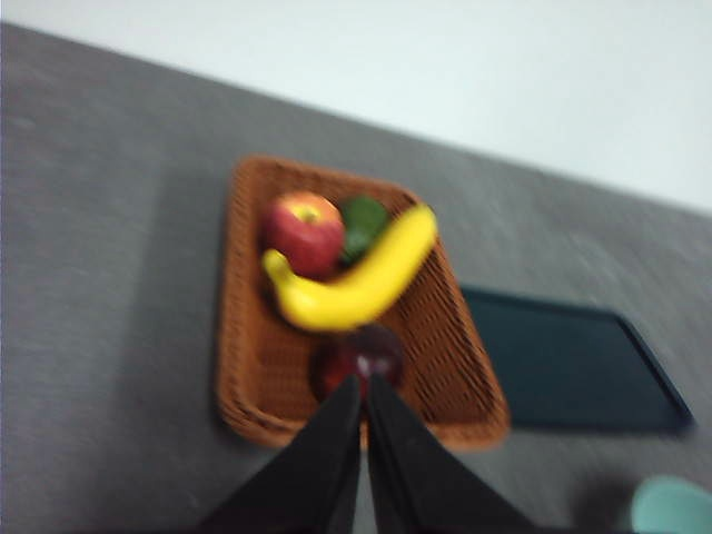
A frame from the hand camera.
Between the green fruit at pixel <364, 216> and the yellow banana, the one farther from the gripper's fingertips is the green fruit.
Of the red apple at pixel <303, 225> and the brown wicker basket at pixel <265, 397>, the object farther from the gripper's fingertips is the red apple.
